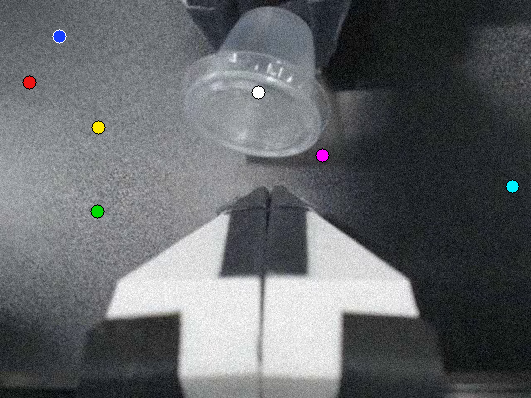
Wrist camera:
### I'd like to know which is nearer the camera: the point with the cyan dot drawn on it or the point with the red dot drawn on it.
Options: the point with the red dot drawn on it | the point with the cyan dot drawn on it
the point with the cyan dot drawn on it

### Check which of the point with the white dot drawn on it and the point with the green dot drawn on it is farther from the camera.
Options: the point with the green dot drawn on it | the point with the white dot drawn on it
the point with the green dot drawn on it

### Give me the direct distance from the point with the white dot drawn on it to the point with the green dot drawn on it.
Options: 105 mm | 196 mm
105 mm

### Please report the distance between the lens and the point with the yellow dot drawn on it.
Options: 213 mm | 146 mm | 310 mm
213 mm

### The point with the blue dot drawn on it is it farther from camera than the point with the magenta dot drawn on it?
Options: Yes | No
Yes

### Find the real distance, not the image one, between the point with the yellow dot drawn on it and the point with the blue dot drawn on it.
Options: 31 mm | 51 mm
51 mm

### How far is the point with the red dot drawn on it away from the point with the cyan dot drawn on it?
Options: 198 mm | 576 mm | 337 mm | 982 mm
198 mm

